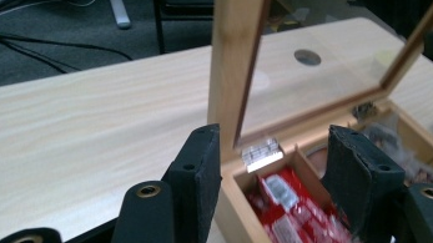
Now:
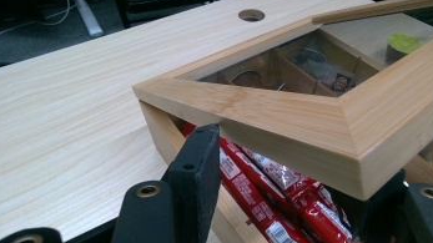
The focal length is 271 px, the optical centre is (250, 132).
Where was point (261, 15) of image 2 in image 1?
[317, 59]
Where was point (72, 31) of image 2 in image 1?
[100, 16]
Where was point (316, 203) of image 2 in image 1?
out of view
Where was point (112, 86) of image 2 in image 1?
[162, 122]
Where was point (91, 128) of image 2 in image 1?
[137, 174]
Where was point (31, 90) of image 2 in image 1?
[75, 112]
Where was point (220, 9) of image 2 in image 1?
[275, 44]
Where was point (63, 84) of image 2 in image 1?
[108, 110]
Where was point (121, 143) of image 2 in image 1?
hidden
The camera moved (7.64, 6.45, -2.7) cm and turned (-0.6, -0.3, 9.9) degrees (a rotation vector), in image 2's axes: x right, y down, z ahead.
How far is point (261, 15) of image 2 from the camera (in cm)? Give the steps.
Match in image 1: (317, 59)
Lens distortion: small
Corrected for the turn = (317, 59) rotated by (0.6, 0.3, -9.9) degrees = (305, 45)
Disparity in x = 305 - 261 = 44 px
Pixels from centre = 305 - 250 = 55 px
Depth = (focal length · move right - pixels from centre · move ahead) / disparity = (271 · 7.64 - 55 · (-2.7)) / 44 = (2070.44 - (-148.5)) / 44 = 2218.94 / 44 = 50.4 cm
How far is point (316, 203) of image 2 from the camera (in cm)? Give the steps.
Match in image 1: out of view, so can't triangulate
Depth by eye ≈ 18.3 cm
